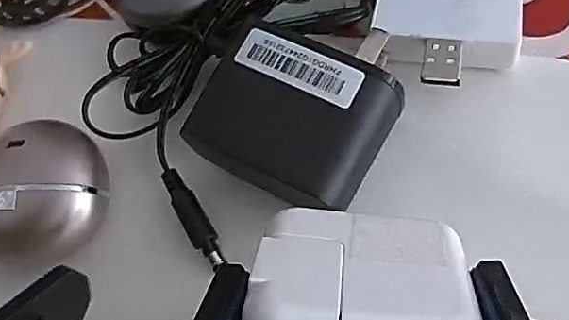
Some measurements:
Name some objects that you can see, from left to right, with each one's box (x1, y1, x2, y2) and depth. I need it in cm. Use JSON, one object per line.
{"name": "black plug", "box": [161, 167, 226, 269], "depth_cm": 17.2}
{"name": "black power adapter", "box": [181, 23, 405, 211], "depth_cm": 15.9}

